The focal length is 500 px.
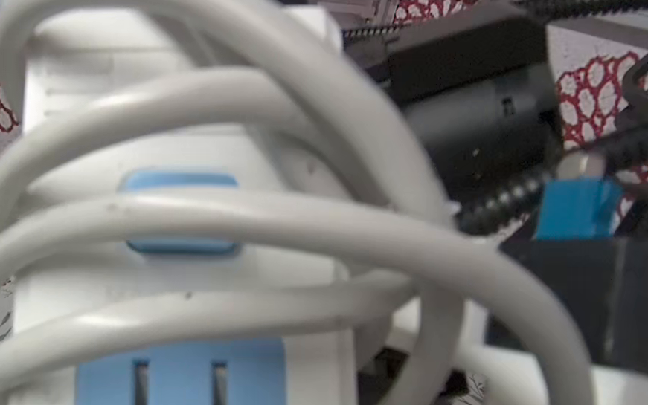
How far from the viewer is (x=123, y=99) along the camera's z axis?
0.068 metres

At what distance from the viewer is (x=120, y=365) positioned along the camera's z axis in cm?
6.9

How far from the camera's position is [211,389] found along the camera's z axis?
0.237 ft

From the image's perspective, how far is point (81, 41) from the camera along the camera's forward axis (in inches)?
3.19

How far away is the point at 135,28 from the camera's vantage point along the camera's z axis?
0.084 metres

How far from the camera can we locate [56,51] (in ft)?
0.261

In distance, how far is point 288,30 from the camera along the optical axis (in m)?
0.071

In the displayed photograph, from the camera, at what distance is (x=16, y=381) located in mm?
62

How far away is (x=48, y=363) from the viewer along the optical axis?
6.3cm
